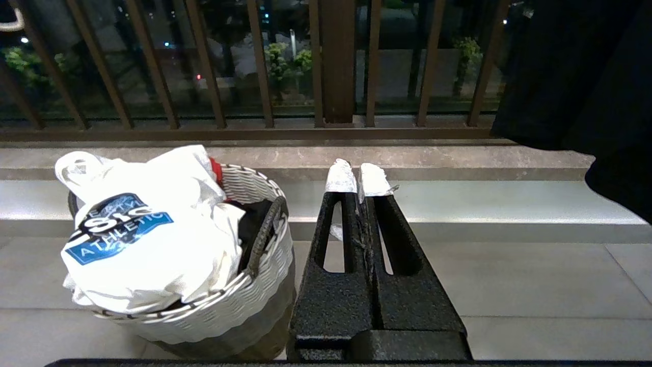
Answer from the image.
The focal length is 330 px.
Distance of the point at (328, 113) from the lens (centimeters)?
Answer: 84.9 centimeters
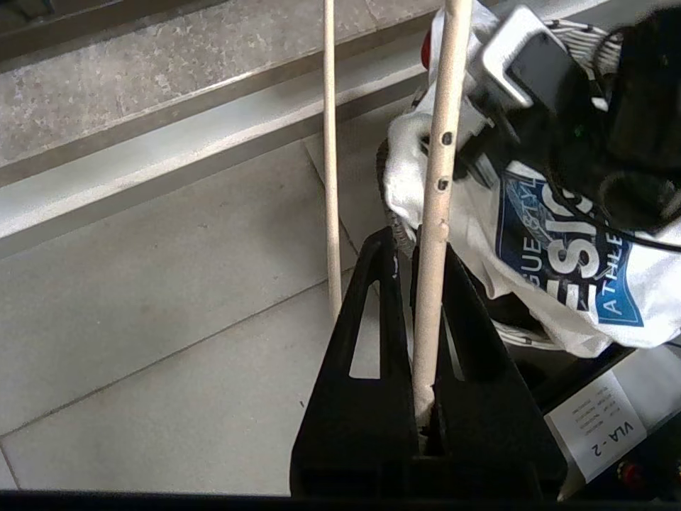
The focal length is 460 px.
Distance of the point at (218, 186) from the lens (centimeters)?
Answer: 77.9 centimeters
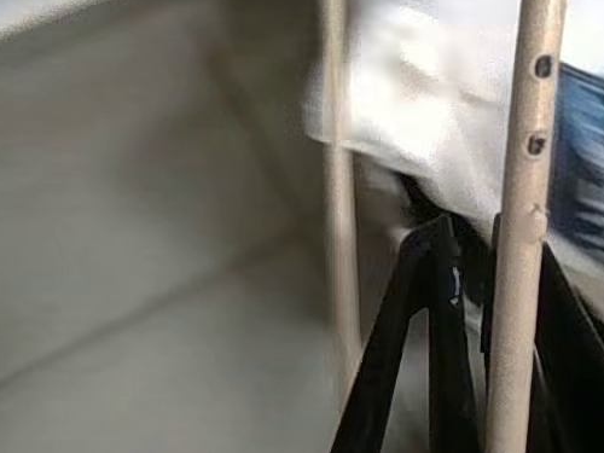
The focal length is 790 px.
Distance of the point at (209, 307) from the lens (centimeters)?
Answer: 74.3 centimeters
